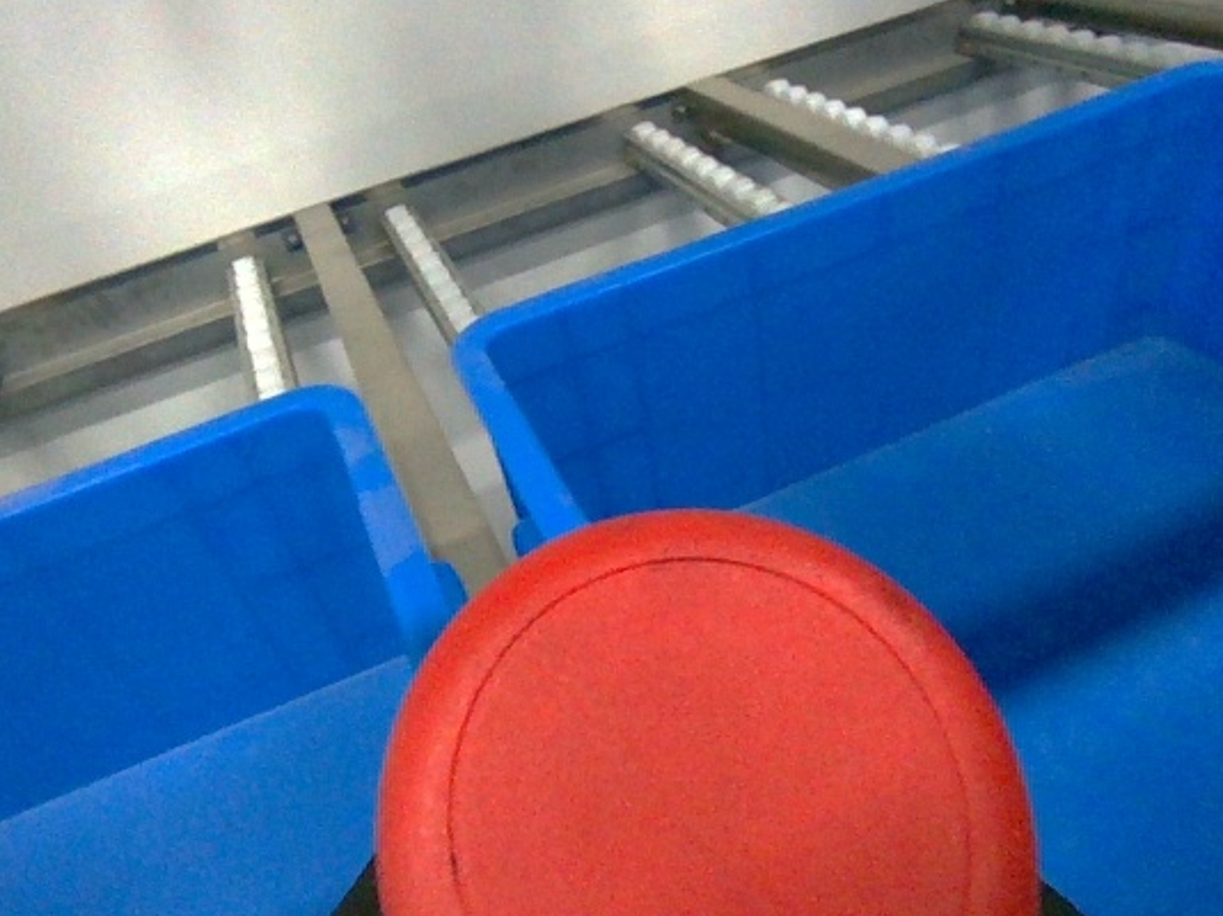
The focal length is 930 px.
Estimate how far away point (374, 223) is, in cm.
97.4
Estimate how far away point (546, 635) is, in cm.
7.2
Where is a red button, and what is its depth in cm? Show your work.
Pixel: (704, 766)
Edge pixels: (388, 756), (1015, 756)
Size in the image = 1015 - 388 = 627 px
Actual size ≈ 4.8 cm
Distance = focal length · actual size / size in the image = 930 · 4.8 / 627 = 7.1 cm
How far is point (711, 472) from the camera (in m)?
0.472
